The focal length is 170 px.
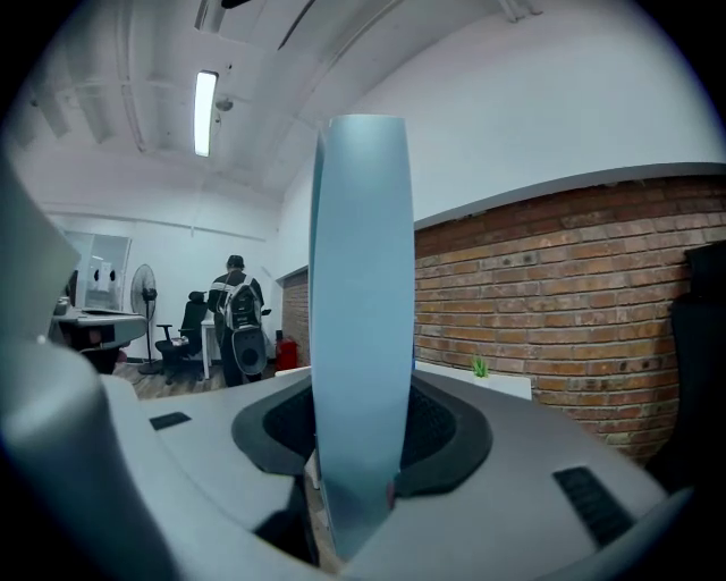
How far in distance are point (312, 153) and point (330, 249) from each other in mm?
2851

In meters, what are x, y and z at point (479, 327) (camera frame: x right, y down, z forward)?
(0.480, 0.171, 0.632)

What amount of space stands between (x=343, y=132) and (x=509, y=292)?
0.756m

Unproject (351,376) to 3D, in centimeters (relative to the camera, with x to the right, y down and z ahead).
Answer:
(-0.6, 4.2, 7.4)

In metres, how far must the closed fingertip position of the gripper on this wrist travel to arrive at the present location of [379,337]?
0.045

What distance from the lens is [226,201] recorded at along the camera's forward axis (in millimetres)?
2393

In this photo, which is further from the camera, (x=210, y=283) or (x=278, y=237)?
(x=278, y=237)

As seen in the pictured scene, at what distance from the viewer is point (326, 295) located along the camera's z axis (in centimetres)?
7.5

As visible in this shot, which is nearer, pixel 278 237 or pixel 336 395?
pixel 336 395

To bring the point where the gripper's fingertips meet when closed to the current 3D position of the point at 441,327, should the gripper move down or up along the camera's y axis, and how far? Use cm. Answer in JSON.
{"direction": "down", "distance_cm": 14.0}

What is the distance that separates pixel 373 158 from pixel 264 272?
3244 millimetres

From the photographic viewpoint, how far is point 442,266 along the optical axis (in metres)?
0.782

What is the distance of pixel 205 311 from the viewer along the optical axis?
1.874 meters

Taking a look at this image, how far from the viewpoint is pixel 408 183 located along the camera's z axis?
80 mm

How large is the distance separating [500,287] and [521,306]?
0.110 meters

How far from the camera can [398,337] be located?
0.253ft

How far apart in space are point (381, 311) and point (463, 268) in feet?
2.527

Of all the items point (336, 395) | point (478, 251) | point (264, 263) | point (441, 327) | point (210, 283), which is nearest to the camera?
point (336, 395)

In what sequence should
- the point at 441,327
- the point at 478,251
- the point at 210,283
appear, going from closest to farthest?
the point at 478,251 → the point at 441,327 → the point at 210,283

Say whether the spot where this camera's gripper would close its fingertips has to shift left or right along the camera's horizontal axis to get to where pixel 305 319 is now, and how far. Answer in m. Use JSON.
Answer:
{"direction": "left", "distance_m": 0.689}

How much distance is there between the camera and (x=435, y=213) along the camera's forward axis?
680 mm

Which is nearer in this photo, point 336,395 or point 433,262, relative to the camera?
point 336,395

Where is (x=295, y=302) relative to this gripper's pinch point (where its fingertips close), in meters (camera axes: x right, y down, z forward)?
(-0.947, 0.165, 2.167)

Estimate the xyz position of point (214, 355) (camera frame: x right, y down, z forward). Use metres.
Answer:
(-2.338, 1.081, 2.076)

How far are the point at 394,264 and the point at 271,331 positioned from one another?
3.185 metres

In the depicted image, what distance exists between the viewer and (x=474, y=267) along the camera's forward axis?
26.29 inches

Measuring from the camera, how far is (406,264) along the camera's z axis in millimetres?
78
